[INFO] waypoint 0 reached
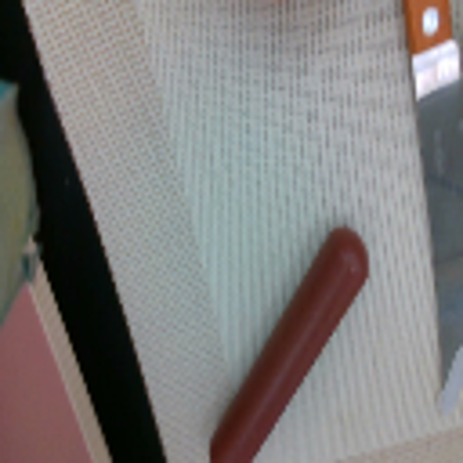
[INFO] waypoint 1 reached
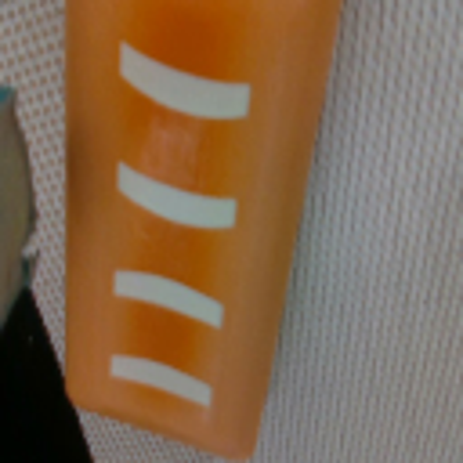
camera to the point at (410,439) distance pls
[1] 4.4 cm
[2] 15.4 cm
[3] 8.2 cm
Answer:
[2]
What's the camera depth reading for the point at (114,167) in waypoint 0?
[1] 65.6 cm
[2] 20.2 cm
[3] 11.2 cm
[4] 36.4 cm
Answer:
[2]
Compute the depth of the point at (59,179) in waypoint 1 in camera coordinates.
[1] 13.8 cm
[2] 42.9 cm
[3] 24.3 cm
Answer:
[1]
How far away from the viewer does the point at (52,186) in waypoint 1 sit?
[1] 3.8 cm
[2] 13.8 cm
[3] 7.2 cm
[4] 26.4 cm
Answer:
[2]
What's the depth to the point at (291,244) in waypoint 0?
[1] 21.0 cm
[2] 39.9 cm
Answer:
[1]
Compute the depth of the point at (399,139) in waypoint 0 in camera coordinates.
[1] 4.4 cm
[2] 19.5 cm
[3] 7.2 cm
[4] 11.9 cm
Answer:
[2]
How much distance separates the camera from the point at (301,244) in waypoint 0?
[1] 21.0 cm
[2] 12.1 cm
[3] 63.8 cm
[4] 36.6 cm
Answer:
[1]
